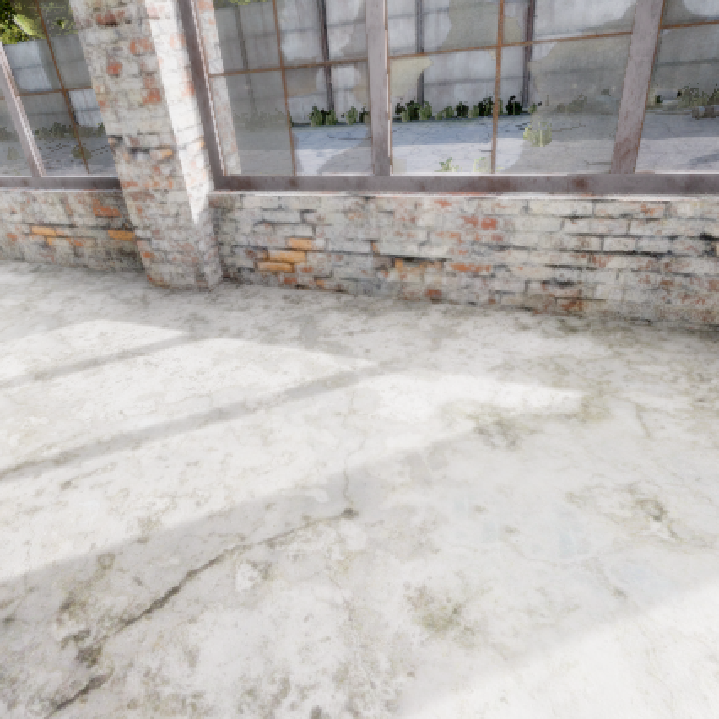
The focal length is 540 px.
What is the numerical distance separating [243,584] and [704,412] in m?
2.08

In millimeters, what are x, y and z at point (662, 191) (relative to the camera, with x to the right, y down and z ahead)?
(1526, -872, 2929)

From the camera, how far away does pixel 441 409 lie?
2.67m

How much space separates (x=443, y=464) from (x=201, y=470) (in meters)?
1.06

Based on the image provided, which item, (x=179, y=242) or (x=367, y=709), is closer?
(x=367, y=709)

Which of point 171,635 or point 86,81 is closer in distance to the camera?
point 171,635

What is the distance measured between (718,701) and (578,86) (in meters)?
16.8

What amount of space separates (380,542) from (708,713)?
979mm

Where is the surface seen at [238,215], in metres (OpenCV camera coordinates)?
(-0.88, -1.04, 3.76)

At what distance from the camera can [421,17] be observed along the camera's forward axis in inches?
609

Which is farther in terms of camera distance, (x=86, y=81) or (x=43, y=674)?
(x=86, y=81)

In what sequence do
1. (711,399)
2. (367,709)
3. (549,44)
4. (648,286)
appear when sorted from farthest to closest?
(549,44)
(648,286)
(711,399)
(367,709)

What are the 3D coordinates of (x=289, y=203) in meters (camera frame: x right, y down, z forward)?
(-0.49, -1.06, 3.57)

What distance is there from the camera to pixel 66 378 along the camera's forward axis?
3.08 m

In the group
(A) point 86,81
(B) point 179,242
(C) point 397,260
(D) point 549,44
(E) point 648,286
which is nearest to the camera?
(E) point 648,286

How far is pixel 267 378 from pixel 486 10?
1597cm

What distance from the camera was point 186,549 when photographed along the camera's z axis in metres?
2.03

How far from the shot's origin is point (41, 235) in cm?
462

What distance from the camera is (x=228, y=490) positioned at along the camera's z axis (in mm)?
2275

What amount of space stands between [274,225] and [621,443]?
2.48 meters

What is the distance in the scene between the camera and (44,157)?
17.2m

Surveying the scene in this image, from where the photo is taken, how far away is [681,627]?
176cm

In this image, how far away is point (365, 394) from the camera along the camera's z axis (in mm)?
2801
